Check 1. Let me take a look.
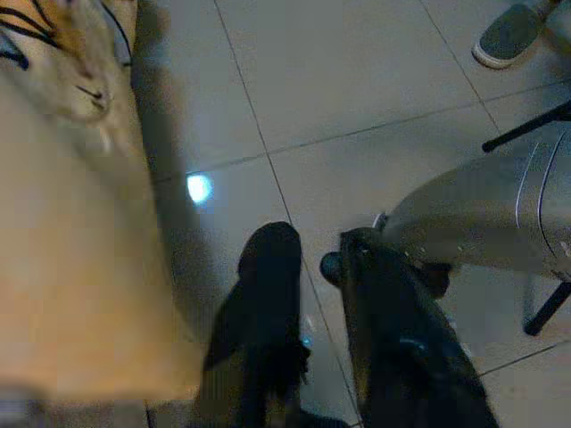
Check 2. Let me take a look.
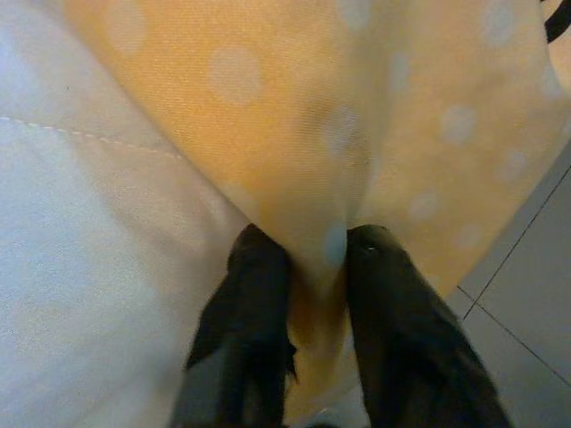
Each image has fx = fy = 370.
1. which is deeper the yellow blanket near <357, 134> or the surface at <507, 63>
The surface at <507, 63> is more distant.
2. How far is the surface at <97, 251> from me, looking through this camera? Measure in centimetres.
It's 8.6 centimetres away.
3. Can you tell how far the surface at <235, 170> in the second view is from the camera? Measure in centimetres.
Around 7.2 centimetres.
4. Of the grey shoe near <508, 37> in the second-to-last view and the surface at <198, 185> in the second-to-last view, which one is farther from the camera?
That's the grey shoe near <508, 37> in the second-to-last view.
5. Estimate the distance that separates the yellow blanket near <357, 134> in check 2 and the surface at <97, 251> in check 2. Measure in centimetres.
Best guess: 6.5 centimetres.
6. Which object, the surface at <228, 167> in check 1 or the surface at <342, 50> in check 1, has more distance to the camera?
I'd go with the surface at <342, 50> in check 1.
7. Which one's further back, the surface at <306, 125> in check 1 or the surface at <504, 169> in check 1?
I'd go with the surface at <306, 125> in check 1.
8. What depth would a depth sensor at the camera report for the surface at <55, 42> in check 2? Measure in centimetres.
Around 7.4 centimetres.
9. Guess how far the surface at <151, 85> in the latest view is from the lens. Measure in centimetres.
6.9 centimetres.
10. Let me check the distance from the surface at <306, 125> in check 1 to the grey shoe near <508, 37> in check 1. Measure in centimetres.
I'd say 57.8 centimetres.
